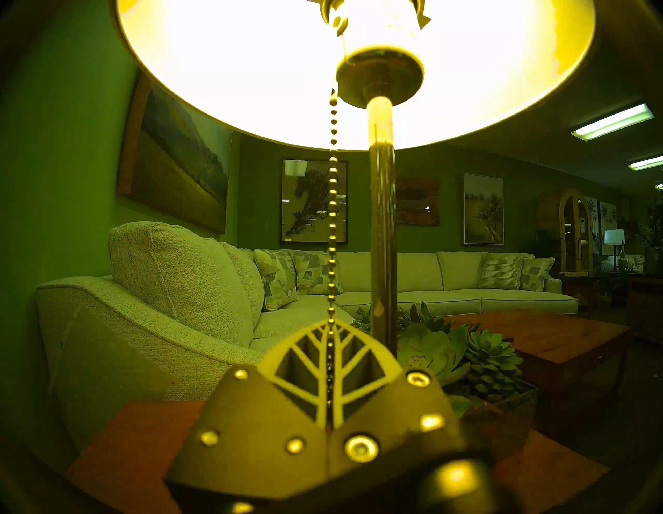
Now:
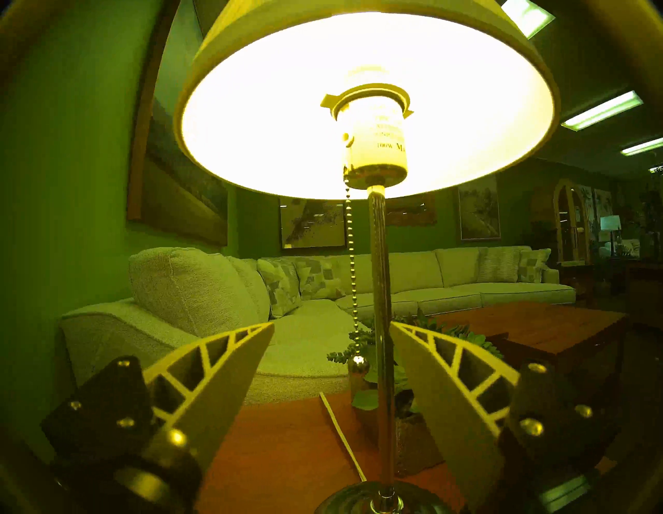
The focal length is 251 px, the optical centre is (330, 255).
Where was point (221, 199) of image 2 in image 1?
[221, 187]
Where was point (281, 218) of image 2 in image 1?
[282, 212]
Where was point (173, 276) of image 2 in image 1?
[154, 252]
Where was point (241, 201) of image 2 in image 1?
[242, 193]
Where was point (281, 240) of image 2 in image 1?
[281, 234]
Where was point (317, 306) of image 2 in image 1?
[313, 301]
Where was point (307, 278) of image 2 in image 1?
[305, 272]
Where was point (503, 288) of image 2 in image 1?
[505, 295]
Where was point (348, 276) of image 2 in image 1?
[347, 272]
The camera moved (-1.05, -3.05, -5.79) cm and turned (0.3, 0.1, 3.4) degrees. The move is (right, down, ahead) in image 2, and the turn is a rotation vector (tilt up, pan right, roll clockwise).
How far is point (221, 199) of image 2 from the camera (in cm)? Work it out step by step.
Match in image 1: (221, 187)
Lens distortion: small
With the camera's turn undone = (221, 187) rotated by (-0.3, -0.1, -3.4) degrees = (217, 195)
Parallax in x = 217 - 221 = -4 px, too small to triangulate
Estimated depth ≈ 184.6 cm
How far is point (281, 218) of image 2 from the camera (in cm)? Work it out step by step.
Match in image 1: (282, 212)
Lens distortion: small
With the camera's turn undone = (282, 212) rotated by (-0.3, -0.1, -3.4) degrees = (279, 216)
Parallax in x = 279 - 281 = -2 px, too small to triangulate
Estimated depth ≈ 274.7 cm
